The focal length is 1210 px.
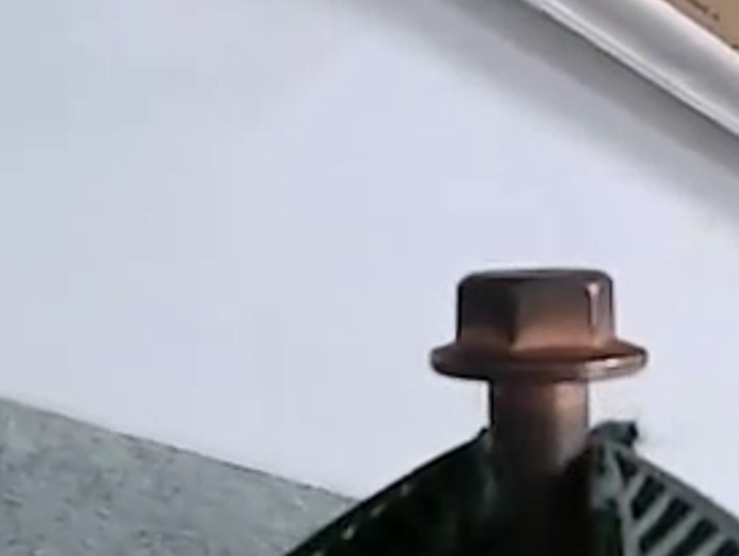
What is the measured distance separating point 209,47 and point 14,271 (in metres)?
0.11

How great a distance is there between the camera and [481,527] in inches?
5.00

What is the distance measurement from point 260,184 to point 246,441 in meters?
0.12

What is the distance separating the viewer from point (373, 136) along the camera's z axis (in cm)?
50.3

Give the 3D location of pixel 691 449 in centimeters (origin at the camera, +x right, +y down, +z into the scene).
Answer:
(17.3, 9.3, 63.9)

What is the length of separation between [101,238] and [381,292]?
0.394 ft

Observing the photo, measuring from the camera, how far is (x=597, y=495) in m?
0.12

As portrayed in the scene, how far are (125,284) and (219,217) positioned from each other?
45 millimetres

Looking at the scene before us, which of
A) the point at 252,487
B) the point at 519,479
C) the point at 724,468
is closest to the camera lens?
the point at 519,479

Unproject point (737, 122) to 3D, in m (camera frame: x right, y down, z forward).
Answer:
(0.164, -0.070, 0.528)

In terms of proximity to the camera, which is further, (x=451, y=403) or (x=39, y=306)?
(x=451, y=403)

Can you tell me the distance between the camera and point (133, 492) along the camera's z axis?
48.3cm

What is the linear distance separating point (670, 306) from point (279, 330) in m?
0.20

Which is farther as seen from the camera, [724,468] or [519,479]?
[724,468]

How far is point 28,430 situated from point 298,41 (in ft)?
0.59

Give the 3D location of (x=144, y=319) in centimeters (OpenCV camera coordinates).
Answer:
(-9.0, 1.7, 50.9)

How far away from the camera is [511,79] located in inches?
20.02

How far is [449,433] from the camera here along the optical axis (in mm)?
583

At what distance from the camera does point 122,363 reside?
0.51m

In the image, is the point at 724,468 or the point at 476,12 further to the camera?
the point at 724,468

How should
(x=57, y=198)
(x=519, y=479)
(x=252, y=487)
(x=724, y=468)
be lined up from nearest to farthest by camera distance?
(x=519, y=479), (x=57, y=198), (x=252, y=487), (x=724, y=468)

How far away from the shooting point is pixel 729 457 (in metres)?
0.65

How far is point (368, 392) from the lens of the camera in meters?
0.56
